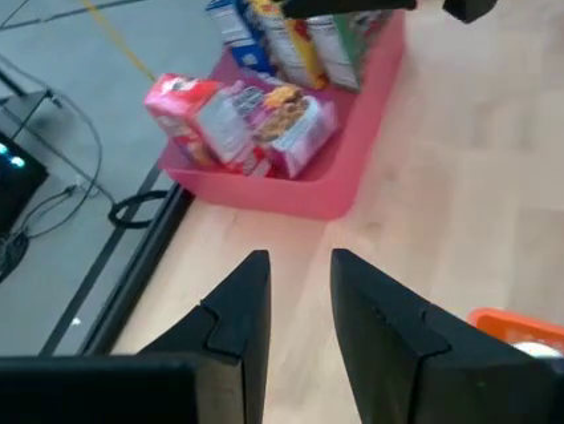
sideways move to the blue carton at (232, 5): 0.035 m to the left.
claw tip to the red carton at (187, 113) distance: 0.252 m.
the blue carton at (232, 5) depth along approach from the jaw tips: 0.361 m.
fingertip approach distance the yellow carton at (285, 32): 0.346 m.
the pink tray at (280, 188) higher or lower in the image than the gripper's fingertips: Higher.
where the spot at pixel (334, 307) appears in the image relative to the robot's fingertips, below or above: Below.
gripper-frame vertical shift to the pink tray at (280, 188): 0.059 m down.
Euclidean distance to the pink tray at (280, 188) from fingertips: 0.229 m.
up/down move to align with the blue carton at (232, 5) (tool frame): 0.081 m up.
